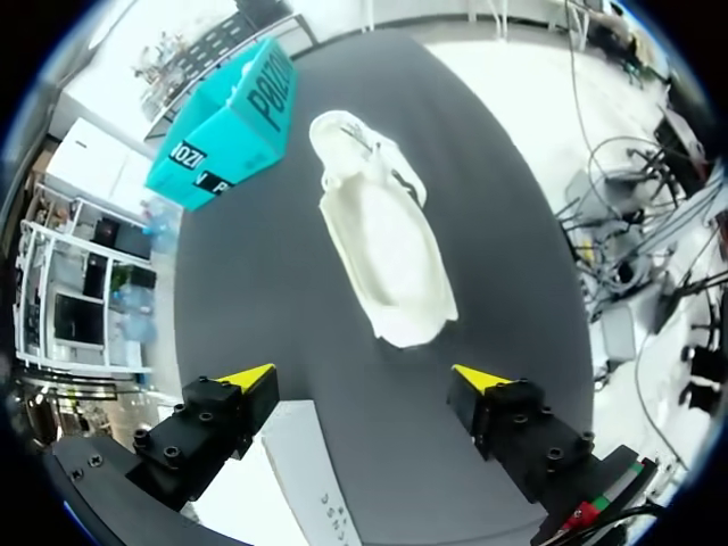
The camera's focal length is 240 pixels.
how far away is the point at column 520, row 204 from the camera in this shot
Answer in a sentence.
From where the picture was taken, the point at column 520, row 204 is about 24.5 centimeters away.
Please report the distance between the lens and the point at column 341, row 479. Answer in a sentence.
From the viewpoint of this photo, the point at column 341, row 479 is 23.9 centimeters away.
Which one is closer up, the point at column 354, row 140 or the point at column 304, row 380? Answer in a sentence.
From the camera's viewpoint, the closer of the point at column 354, row 140 and the point at column 304, row 380 is the point at column 354, row 140.
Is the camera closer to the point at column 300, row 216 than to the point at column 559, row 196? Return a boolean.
true
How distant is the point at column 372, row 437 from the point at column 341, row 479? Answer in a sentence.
The distance separating the point at column 341, row 479 and the point at column 372, row 437 is roughly 8.9 centimeters.
